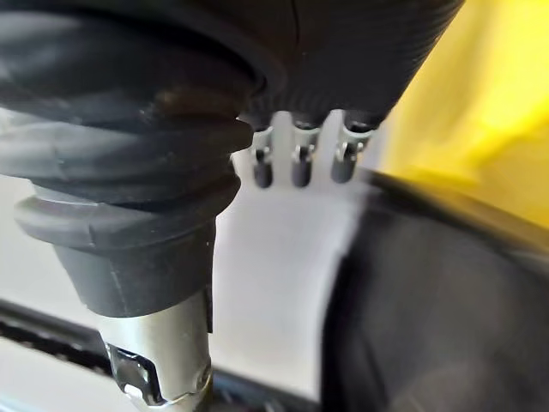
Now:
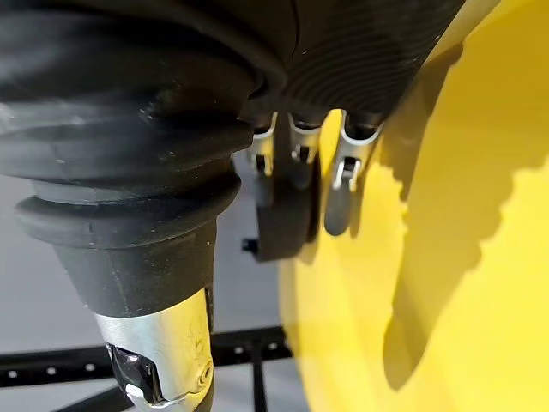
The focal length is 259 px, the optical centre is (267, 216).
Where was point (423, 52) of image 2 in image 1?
on the gripper
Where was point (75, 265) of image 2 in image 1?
on the gripper
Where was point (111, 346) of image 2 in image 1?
on the gripper
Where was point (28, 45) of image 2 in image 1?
on the gripper
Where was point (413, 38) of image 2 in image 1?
on the gripper
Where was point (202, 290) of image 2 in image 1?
on the gripper
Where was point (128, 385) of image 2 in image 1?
on the gripper
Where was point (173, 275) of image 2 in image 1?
on the gripper
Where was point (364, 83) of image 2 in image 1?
on the gripper
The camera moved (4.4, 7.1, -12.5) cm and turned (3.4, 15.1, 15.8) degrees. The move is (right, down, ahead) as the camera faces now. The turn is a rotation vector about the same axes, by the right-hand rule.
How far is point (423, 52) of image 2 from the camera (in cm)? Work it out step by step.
Match in image 1: it moves with the camera, so can't triangulate
Estimated depth ≈ 7.9 cm
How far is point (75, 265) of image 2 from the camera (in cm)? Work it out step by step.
Match in image 1: it moves with the camera, so can't triangulate
Estimated depth ≈ 6.5 cm
